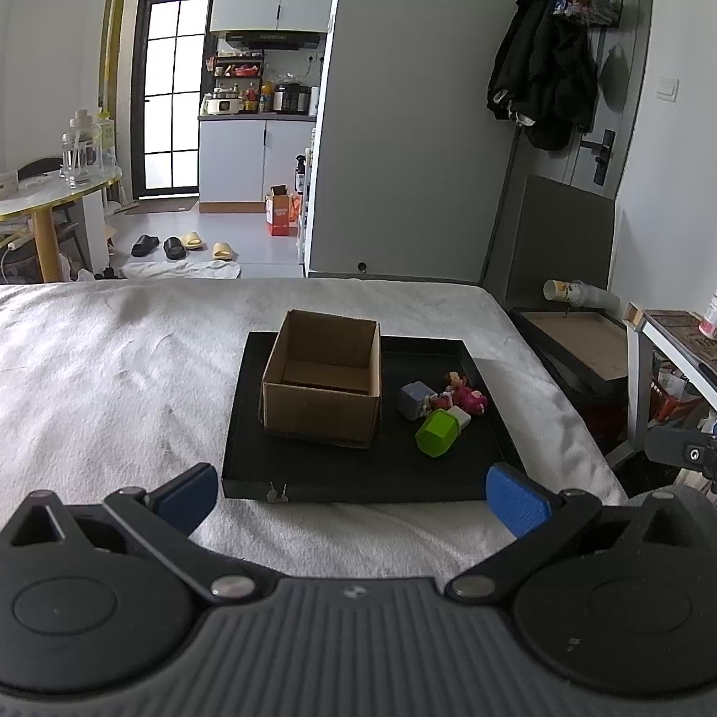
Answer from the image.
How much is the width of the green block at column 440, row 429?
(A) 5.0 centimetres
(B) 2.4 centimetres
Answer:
A
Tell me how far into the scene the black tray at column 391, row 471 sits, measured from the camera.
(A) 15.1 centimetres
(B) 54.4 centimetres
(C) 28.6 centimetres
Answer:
B
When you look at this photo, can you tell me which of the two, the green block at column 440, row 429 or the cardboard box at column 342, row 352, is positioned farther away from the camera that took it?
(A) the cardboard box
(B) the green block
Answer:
A
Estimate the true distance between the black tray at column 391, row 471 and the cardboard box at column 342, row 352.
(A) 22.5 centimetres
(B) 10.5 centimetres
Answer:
A
